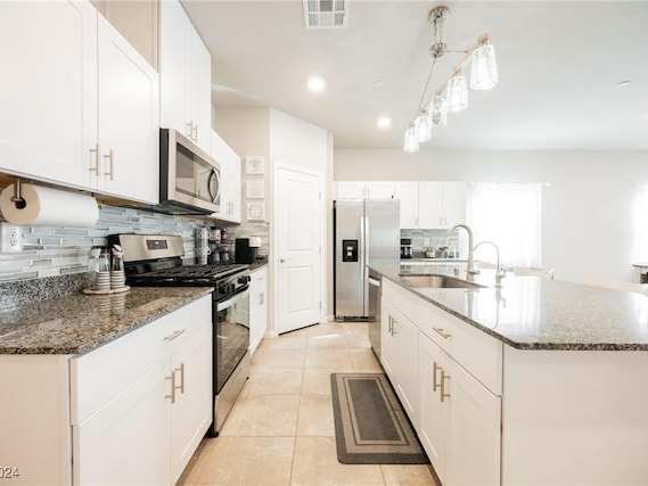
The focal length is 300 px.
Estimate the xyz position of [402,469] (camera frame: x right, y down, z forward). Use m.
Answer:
(0.38, 1.10, 1.46)

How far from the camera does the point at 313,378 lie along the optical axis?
239 centimetres

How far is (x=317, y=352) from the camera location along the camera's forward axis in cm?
297

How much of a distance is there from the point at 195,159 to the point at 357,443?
1.94 meters

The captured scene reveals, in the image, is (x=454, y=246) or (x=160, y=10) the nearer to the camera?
(x=160, y=10)

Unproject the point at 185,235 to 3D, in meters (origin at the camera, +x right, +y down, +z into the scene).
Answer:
(-1.23, -0.07, 2.61)

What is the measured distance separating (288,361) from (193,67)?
8.12ft

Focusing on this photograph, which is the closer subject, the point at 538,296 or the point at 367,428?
the point at 538,296

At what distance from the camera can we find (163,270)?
2.03 metres

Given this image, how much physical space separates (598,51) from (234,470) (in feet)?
12.6

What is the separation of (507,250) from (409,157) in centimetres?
224

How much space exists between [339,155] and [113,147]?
4.05 meters

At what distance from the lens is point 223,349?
1733mm

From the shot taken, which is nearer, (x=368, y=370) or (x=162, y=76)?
(x=162, y=76)

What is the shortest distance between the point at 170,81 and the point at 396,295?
195cm

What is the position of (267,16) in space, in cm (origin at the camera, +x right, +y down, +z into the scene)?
(-39, -153, 202)

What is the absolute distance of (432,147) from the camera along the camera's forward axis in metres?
4.97

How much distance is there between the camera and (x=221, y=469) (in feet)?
4.70

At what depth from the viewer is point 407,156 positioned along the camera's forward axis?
501 cm

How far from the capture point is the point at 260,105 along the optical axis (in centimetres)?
341

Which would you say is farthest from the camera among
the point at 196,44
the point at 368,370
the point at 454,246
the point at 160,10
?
the point at 454,246

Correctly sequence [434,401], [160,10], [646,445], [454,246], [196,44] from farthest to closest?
[454,246] → [196,44] → [160,10] → [434,401] → [646,445]

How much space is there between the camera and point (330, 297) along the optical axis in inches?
166
